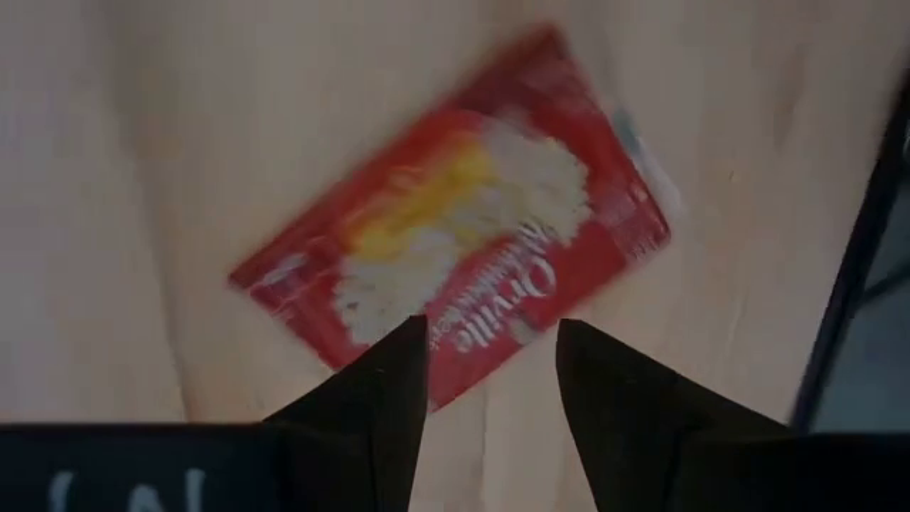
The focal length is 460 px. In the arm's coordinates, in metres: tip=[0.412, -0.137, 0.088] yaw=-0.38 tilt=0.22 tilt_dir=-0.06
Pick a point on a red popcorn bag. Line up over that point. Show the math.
Red popcorn bag: at (491, 219)
Where the gripper would land: (439, 248)
Gap right in the image ≈ 0.022 m
Gap up in the image ≈ 0.011 m
Image right, in the arm's axes = (cos(yaw), sin(yaw)) = (cos(-0.38), sin(-0.38)) = (0.929, -0.371)
Image up, in the arm's axes = (-sin(yaw), cos(yaw)) = (0.371, 0.929)
Move = gap right · image right + gap up · image up = 0.022 · (0.929, -0.371) + 0.011 · (0.371, 0.929) = (0.025, 0.002) m
New position = tip + move = (0.412, -0.137) + (0.025, 0.002) = (0.437, -0.135) m
Length of the move = √(0.025² + 0.002²) = 0.025 m
Lined up before the move (within 0.02 m)? 0.025 ≥ 0.02, so no
